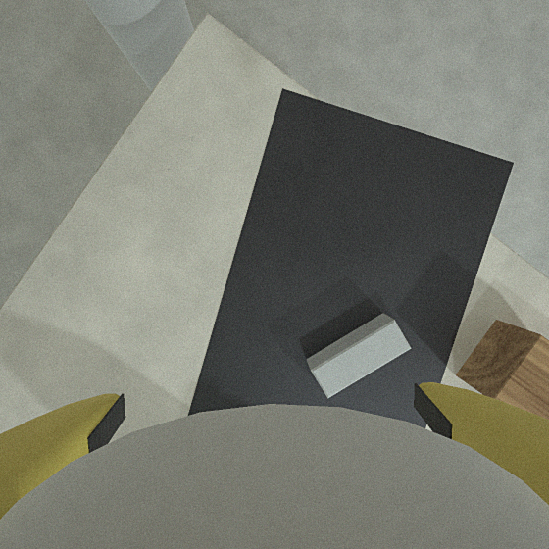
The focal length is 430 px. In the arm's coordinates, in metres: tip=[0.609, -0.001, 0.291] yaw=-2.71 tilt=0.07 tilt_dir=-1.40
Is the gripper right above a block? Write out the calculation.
Block: at (358, 354)
Spot straight below the gripper: (262, 298)
Offset right in the picture ~ 0.077 m
Offset up in the picture ~ -0.044 m
Picture right, in the arm's axes = (cos(yaw), sin(yaw)) = (cos(-2.71), sin(-2.71)) = (-0.908, -0.418)
Picture up, in the arm's axes = (-sin(yaw), cos(yaw)) = (0.418, -0.908)
Move = offset right * picture right + offset up * picture up = 0.077 * (-0.908, -0.418) + (-0.044) * (0.418, -0.908) = (-0.088, 0.008) m
New position = tip + move = (0.609, -0.001) + (-0.088, 0.008) = (0.521, 0.007) m
Distance to move = sqrt((-0.088)**2 + 0.008**2) = 0.088 m
Lined up (within 0.02 m)? 0.088 >= 0.02, so no
